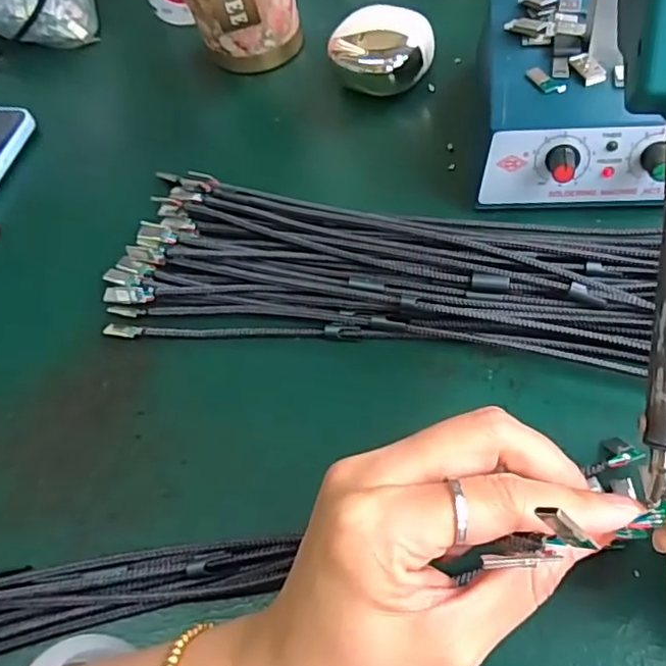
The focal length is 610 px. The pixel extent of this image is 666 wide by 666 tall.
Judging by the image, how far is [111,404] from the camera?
315 mm

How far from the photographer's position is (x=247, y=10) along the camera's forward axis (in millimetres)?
372

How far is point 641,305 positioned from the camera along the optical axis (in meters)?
0.257

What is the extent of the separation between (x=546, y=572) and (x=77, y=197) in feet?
1.787

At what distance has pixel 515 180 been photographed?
0.305 metres

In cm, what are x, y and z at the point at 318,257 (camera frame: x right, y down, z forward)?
(-0.3, -4.0, 31.9)

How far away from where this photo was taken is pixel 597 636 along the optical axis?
8.31 inches

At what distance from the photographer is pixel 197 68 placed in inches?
20.17

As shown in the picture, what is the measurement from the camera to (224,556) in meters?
0.256

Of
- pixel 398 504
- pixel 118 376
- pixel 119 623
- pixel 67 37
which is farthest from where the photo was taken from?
pixel 67 37

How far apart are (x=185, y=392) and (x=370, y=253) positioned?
11.2 cm

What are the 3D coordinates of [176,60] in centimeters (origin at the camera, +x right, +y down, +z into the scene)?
(-11.7, -22.1, 51.8)

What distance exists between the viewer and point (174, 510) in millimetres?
285

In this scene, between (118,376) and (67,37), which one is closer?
(118,376)

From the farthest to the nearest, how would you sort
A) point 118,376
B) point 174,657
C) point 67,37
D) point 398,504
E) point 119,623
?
1. point 67,37
2. point 118,376
3. point 119,623
4. point 174,657
5. point 398,504

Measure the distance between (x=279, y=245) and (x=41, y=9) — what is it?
0.967ft

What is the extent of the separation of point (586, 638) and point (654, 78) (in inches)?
7.56

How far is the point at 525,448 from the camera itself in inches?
6.72

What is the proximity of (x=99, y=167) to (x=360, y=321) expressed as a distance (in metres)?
0.393

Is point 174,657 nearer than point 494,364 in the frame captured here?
Yes

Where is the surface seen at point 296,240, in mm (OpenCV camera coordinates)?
(-15, -50, 329)

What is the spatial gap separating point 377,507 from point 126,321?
0.221 metres
